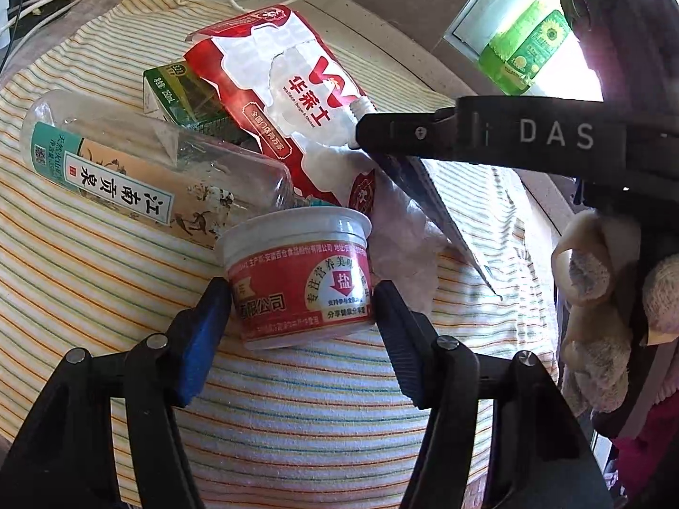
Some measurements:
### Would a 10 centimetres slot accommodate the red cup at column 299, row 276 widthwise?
yes

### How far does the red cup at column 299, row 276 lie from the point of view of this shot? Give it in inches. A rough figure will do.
roughly 4 inches

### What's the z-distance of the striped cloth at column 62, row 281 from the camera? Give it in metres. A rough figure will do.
roughly 0.11 metres

